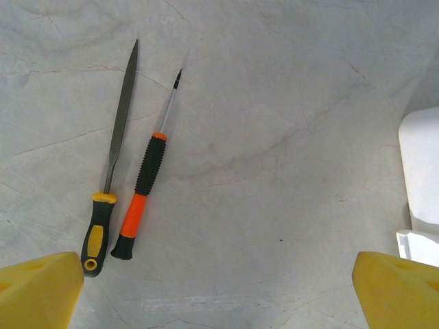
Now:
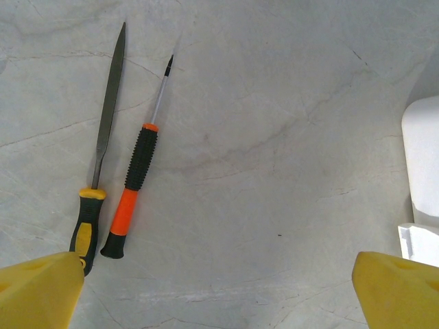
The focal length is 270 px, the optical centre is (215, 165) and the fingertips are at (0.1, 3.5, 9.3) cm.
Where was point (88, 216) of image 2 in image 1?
[100, 219]
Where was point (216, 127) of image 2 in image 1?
[221, 137]
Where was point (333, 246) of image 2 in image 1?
[332, 251]
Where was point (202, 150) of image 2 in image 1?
[207, 158]
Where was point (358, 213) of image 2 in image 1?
[357, 220]
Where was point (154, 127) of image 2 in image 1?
[163, 136]
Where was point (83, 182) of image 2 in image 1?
[96, 187]
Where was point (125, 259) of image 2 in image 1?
[134, 260]
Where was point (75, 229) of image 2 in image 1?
[88, 231]
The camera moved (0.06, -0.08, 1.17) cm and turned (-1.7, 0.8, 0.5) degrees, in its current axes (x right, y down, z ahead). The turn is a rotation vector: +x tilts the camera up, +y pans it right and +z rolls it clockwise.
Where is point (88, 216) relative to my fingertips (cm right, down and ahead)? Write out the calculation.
Match in image 1: (100, 219)
Lens distortion: small
Corrected for the turn = (100, 219) rotated by (1.7, -0.8, -0.5) degrees = (97, 212)
Disparity in x = 97 - 88 = 9 px, too small to triangulate
Depth ≈ 17.8 cm
Right of the camera = (x - centre x) · depth / focal length = (88 - 215) · 17.8 / 270 = -8.4 cm
Down from the camera = (y - centre y) · depth / focal length = (216 - 165) · 17.8 / 270 = 3.4 cm
From the fingertips = (right, down, depth) - fingertips = (-8.4, 3.4, 17.8) - (0.1, 3.5, 9.3) = (-8.5, -0.1, 8.5) cm
Would closing now pinch that exact spot? no
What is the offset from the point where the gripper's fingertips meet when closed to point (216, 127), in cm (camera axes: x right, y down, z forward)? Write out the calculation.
Match in image 1: (221, 137)
Lens distortion: small
Corrected for the turn = (221, 137) rotated by (1.7, -0.8, -0.5) degrees = (217, 129)
Disparity in y = 129 - 127 = 2 px, too small to triangulate
Depth ≈ 20.2 cm
Right of the camera = (x - centre x) · depth / focal length = (216 - 215) · 20.2 / 270 = 0.1 cm
Down from the camera = (y - centre y) · depth / focal length = (127 - 165) · 20.2 / 270 = -2.8 cm
From the fingertips = (right, down, depth) - fingertips = (0.1, -2.8, 20.2) - (0.1, 3.5, 9.3) = (0.0, -6.3, 10.9) cm
Would closing now pinch that exact spot? no
